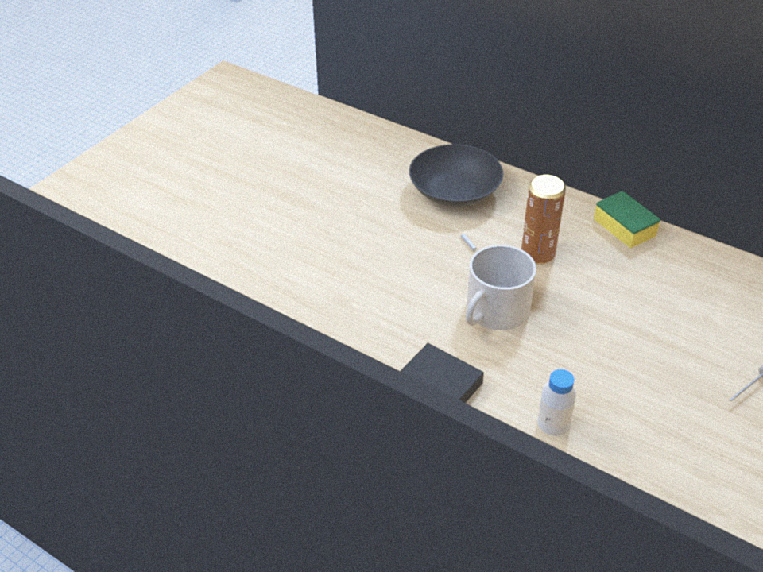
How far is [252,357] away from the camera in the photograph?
91.4cm

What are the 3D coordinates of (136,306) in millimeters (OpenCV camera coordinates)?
(-253, 21, 988)

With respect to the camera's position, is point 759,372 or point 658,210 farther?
point 658,210

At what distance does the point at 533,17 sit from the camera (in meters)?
1.80

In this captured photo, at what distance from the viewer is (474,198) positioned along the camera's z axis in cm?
150.5

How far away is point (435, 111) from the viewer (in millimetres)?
2082

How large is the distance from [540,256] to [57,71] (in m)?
2.13

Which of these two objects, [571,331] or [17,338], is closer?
[17,338]

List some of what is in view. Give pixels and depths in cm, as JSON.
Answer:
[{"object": "bowl", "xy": [455, 174], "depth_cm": 161.1}, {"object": "bottle", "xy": [557, 403], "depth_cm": 117.6}]

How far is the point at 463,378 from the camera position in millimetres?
1257

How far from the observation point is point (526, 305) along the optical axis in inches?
52.81

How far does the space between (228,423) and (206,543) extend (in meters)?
0.33

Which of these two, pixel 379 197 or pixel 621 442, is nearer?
pixel 621 442

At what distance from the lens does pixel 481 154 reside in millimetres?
1600

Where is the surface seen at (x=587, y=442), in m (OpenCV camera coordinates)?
(0.261, 0.197, 1.210)

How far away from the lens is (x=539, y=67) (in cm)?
186.3

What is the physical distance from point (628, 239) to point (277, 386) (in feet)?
2.46

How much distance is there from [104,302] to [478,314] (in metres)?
0.54
